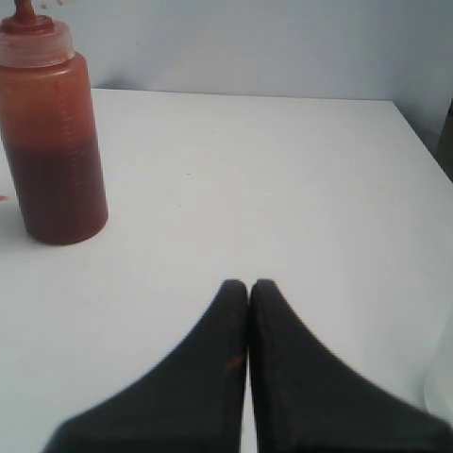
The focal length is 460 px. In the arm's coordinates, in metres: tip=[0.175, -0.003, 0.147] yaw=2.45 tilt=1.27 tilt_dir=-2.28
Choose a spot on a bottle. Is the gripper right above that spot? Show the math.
Bottle: at (37, 77)
Spot straight below the gripper: below the image
Offset right in the image ≈ -0.137 m
Offset up in the image ≈ 0.234 m
Image right, in the arm's axes = (cos(yaw), sin(yaw)) = (cos(2.45), sin(2.45)) = (-0.770, 0.638)
Image up, in the arm's axes = (-sin(yaw), cos(yaw)) = (-0.638, -0.770)
Move = offset right × image right + offset up × image up = -0.137 × (-0.770, 0.638) + 0.234 × (-0.638, -0.770) = (-0.044, -0.268) m
Goal = tip + move = (0.175, -0.003) + (-0.044, -0.268) = (0.131, -0.271) m
Length of the move = √((-0.044)² + (-0.268)²) = 0.272 m
Lined up (within 0.02 m)? 0.272 ≥ 0.02, so no
